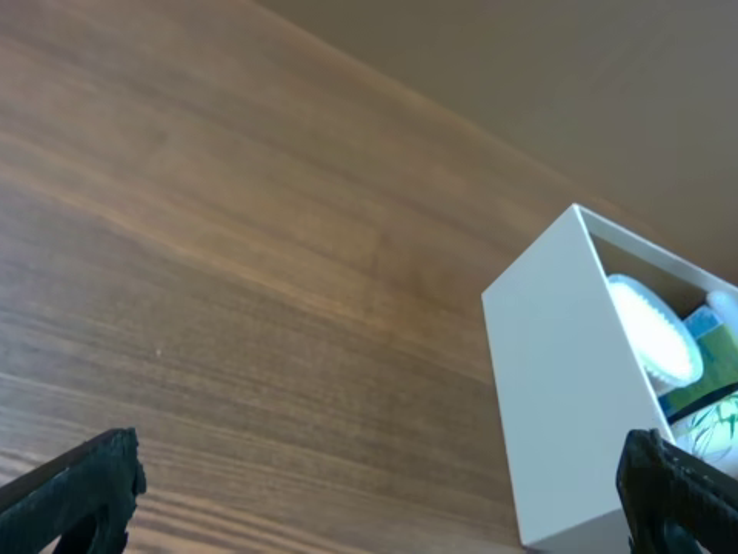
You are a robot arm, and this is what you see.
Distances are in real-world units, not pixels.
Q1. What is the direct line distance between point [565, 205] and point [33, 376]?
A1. 54.4 centimetres

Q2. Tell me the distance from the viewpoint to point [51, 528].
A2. 7.3 centimetres

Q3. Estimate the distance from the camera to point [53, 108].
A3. 30.5 centimetres

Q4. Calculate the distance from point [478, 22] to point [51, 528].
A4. 58.1 centimetres

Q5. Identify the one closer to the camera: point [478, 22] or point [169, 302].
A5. point [169, 302]

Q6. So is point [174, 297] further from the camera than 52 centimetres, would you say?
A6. no

